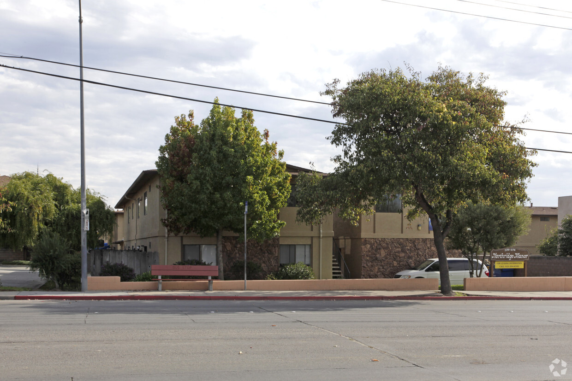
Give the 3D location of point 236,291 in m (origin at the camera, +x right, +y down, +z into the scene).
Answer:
(-1.86, 3.78, 19.70)

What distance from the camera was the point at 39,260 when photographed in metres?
19.8

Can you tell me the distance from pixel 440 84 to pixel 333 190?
603 cm

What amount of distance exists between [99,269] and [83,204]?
9271mm

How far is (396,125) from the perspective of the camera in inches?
769

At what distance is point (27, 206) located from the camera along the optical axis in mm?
27906

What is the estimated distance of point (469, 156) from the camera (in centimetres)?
1831

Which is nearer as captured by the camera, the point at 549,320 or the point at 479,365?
the point at 479,365

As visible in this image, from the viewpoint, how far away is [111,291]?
61.4 feet

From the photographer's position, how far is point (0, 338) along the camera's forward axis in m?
9.24

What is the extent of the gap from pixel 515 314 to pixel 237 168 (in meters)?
11.7

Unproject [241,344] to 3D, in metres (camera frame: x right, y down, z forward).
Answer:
(-0.78, 2.70, 9.20)

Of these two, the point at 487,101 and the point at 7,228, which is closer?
the point at 487,101

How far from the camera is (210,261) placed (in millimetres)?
24953

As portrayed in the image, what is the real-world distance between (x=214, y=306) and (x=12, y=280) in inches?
607

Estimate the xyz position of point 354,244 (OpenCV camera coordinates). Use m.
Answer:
(3.72, 2.96, 28.59)

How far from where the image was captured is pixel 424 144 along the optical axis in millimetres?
18516

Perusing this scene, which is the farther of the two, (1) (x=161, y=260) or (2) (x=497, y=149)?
(1) (x=161, y=260)

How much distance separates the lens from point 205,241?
24.7 m

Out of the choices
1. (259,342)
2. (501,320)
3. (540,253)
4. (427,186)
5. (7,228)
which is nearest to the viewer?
(259,342)

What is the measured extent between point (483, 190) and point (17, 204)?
22.8m

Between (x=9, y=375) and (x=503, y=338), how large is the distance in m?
8.78

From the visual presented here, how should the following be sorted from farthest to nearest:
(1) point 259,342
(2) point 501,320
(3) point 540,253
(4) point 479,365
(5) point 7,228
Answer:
1. (3) point 540,253
2. (5) point 7,228
3. (2) point 501,320
4. (1) point 259,342
5. (4) point 479,365
